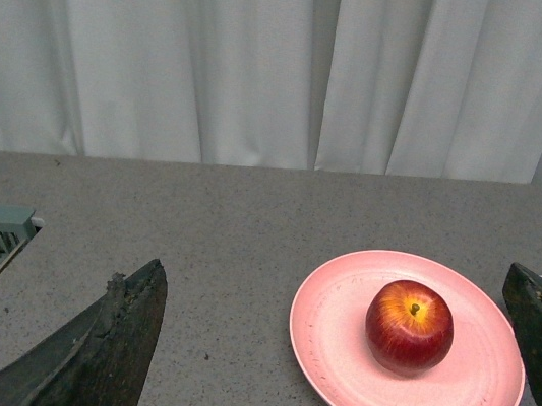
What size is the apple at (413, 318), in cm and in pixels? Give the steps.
Real size ≈ 8.1 cm
Edge pixels: (388, 369), (429, 288)
Size in pixels = √((429 - 388)² + (369 - 288)²) = 91 px
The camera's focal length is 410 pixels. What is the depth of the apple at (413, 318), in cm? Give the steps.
Depth = focal length × real size / size in pixels = 410 × 8.1 / 91 = 36.5 cm
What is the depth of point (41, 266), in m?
0.479
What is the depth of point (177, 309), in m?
0.435
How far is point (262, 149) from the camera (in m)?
0.691
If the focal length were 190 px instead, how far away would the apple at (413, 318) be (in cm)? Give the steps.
Depth = focal length × real size / size in pixels = 190 × 8.1 / 91 = 16.9 cm
